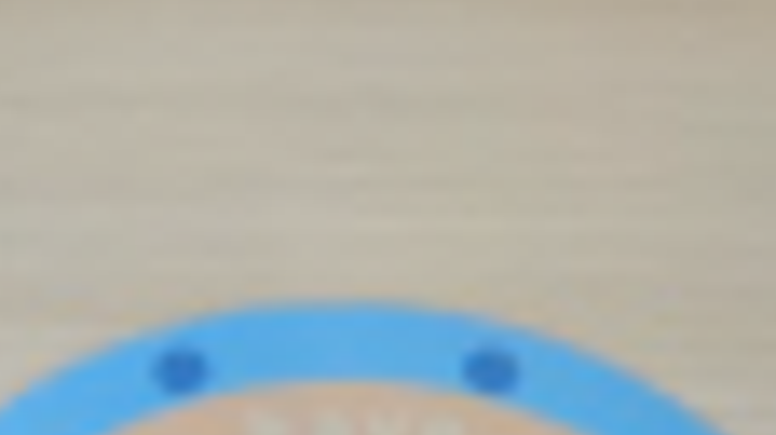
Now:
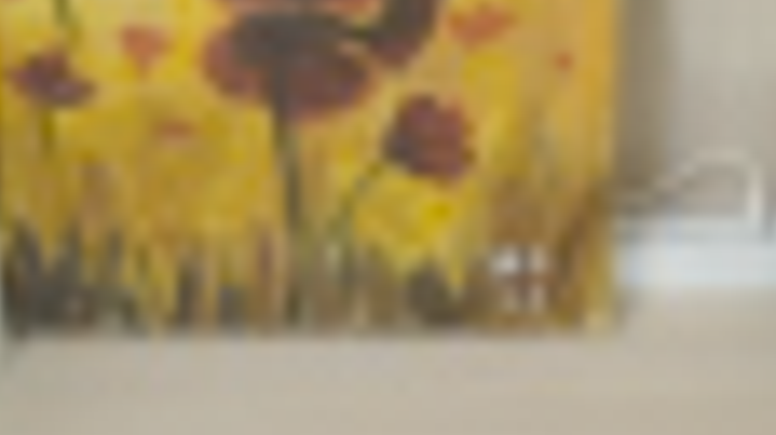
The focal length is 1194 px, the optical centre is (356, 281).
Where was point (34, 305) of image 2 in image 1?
out of view
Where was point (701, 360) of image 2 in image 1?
out of view
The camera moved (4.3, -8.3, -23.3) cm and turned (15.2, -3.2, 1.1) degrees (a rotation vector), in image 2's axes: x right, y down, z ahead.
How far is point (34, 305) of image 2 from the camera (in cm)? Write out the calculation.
Same point in image 1: out of view, so can't triangulate
Estimated depth ≈ 66.0 cm
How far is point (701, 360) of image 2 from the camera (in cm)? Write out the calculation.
Same point in image 1: out of view, so can't triangulate
Estimated depth ≈ 63.0 cm
